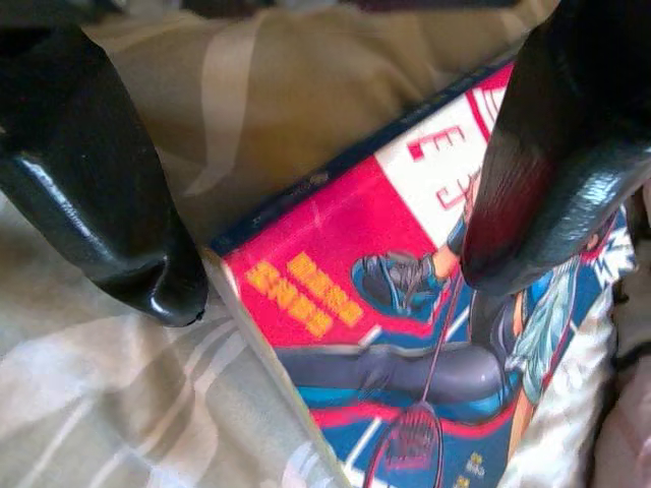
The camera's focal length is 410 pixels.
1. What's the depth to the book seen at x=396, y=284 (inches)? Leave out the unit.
5.0
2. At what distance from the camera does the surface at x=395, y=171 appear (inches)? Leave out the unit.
4.8
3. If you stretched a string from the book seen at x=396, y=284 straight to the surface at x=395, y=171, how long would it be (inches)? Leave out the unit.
1.4
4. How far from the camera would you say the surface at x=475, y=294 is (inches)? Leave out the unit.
6.1
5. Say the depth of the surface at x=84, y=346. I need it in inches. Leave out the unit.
3.3
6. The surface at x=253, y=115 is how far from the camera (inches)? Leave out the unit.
4.1
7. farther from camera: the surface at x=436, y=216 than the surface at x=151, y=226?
yes
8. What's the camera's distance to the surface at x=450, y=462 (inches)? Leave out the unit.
6.2
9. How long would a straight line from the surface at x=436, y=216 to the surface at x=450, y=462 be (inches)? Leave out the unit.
3.8
